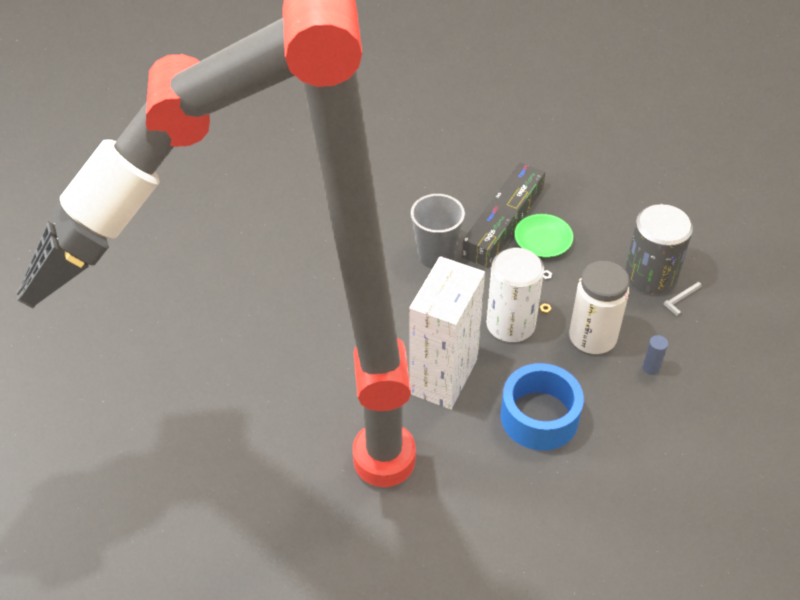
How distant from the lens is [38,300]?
1.013 m

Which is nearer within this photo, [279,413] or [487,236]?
[279,413]

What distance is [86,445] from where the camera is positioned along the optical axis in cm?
132.8

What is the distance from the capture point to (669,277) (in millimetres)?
1451

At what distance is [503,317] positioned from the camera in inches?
54.67

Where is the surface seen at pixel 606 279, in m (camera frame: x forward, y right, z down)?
(1.336, 0.258, -0.026)

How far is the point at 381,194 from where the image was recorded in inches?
63.35

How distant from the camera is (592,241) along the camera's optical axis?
1.546 meters

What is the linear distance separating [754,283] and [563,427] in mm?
403

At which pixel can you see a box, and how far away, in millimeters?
(445, 331), 1244 millimeters

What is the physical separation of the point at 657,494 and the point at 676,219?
37.3 cm

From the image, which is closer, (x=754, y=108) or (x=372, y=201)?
(x=372, y=201)

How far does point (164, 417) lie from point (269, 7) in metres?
0.879

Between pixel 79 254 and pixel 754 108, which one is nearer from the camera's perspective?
pixel 79 254

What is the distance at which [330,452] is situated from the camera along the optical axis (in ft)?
4.330

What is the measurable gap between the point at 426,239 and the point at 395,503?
0.376 meters

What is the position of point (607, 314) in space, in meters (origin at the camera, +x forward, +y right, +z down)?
(1.345, 0.261, 0.018)

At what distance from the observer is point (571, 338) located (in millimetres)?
1420
